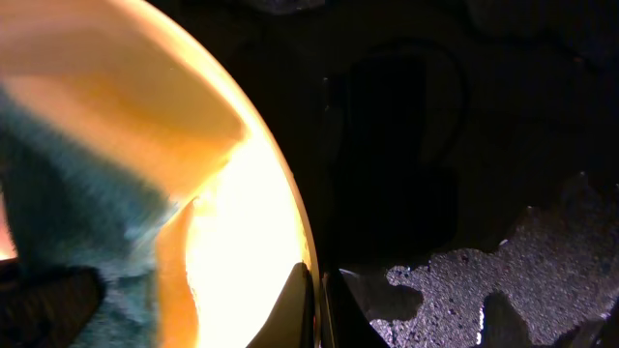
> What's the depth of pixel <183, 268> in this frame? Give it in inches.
Maybe 4 inches.
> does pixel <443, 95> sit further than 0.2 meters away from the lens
no
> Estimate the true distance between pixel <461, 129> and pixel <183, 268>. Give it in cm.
Straight line: 10 centimeters.
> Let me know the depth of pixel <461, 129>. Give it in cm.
I'd say 9 centimeters.
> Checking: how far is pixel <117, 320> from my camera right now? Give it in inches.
The depth is 5 inches.
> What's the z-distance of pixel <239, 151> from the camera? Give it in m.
I'd estimate 0.10 meters.
